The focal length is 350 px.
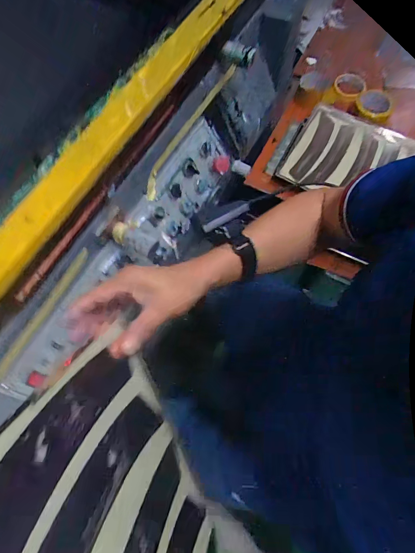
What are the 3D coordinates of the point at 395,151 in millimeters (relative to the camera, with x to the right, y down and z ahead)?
(485, -322, 901)

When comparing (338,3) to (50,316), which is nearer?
(50,316)

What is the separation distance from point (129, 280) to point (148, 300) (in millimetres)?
29

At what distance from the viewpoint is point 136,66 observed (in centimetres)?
53.0

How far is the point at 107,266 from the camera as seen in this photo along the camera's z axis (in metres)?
0.617

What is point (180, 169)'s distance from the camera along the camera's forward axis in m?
0.682

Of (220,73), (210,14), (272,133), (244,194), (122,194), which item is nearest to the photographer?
(210,14)

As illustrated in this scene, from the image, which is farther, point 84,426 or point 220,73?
point 220,73

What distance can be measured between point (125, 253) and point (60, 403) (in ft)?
1.402

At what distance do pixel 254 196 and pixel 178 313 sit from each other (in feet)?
1.863

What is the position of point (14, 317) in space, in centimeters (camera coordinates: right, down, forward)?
(-28.3, 6.1, 50.9)

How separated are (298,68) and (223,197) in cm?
50.4

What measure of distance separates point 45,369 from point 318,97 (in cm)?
99.8

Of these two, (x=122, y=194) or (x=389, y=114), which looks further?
(x=389, y=114)

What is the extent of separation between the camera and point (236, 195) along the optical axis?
2.647 ft

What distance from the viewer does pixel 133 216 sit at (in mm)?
626

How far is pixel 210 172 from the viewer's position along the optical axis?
28.37 inches

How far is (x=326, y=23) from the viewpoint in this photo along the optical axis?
1.002m

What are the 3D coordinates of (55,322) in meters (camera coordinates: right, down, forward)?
(-0.247, 0.075, 0.568)

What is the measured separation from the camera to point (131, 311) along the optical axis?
35.1 centimetres

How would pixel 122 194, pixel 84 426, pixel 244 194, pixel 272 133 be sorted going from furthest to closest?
1. pixel 272 133
2. pixel 244 194
3. pixel 122 194
4. pixel 84 426

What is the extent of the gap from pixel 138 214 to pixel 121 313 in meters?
0.327

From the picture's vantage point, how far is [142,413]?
1.071 ft
